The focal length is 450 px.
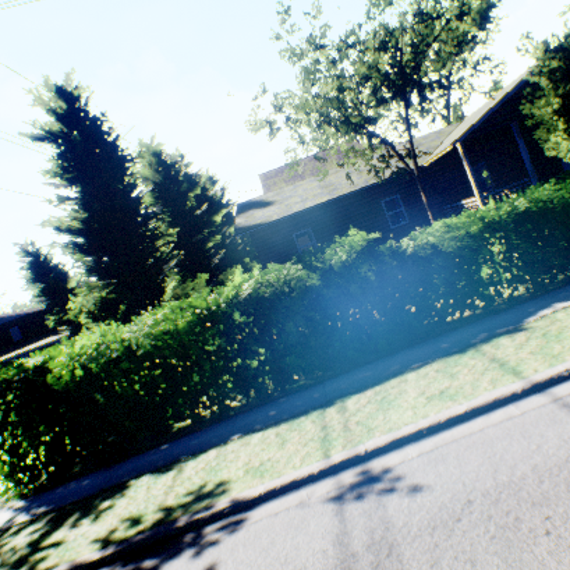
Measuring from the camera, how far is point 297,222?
23293 millimetres

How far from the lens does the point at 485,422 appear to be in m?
5.20

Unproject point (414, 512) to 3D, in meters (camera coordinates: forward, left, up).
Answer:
(4.26, -1.23, -2.10)

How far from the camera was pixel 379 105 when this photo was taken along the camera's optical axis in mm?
14029

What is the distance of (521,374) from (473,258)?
3668mm

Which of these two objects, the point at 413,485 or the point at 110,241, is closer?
the point at 413,485

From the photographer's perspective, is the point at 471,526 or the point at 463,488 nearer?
the point at 471,526

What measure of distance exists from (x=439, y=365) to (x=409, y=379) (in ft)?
1.83

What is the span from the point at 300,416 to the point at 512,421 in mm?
3480

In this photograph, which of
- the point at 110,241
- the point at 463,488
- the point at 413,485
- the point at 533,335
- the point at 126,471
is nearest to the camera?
the point at 463,488

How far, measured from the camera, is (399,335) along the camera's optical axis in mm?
9016

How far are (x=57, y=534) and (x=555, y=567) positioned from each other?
258 inches

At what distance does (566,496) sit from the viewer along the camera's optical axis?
142 inches

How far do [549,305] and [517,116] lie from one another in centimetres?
1333

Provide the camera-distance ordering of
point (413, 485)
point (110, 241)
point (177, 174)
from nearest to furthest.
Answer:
point (413, 485) < point (110, 241) < point (177, 174)

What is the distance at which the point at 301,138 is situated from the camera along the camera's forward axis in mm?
13735

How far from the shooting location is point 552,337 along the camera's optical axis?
251 inches

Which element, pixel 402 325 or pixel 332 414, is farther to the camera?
pixel 402 325

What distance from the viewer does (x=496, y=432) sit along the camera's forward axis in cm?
491

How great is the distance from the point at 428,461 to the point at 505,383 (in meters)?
1.59

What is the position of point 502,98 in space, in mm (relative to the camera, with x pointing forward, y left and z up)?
(16935, -8894, 7647)

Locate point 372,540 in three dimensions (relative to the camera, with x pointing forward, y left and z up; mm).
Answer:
(4155, -806, -2267)

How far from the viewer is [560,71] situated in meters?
12.6
